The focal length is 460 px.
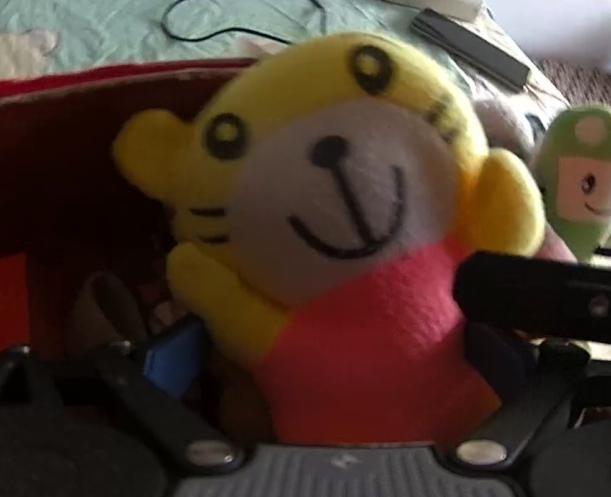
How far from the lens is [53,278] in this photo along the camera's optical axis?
21.3 cm

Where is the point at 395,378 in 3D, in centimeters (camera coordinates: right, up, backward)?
(2.6, -3.8, -13.0)

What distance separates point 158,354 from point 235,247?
0.049 metres

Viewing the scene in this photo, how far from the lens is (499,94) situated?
474 mm

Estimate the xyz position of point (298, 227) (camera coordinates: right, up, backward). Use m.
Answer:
(-0.002, 0.006, -0.142)

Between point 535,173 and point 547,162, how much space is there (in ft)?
0.052

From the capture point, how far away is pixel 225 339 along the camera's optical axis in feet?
0.476

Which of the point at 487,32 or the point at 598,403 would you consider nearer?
the point at 598,403

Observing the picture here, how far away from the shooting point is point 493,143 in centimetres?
32.3

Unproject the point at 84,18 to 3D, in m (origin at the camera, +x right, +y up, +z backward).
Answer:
(-0.225, 0.218, -0.380)

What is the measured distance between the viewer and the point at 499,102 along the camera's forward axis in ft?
1.072

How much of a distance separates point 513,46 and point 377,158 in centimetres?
57.5

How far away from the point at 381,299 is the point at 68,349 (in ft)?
0.521

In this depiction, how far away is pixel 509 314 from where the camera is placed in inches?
3.56

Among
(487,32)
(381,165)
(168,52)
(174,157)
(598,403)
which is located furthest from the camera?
(487,32)

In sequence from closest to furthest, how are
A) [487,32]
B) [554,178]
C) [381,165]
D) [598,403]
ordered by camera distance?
[598,403] < [381,165] < [554,178] < [487,32]

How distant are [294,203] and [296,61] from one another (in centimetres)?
5.2

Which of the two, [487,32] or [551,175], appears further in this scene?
[487,32]

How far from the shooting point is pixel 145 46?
14.82 inches

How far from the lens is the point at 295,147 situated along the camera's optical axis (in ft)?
0.480

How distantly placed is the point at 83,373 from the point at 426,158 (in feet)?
0.379

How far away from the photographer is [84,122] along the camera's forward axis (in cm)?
16.8

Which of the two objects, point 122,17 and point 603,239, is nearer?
point 603,239
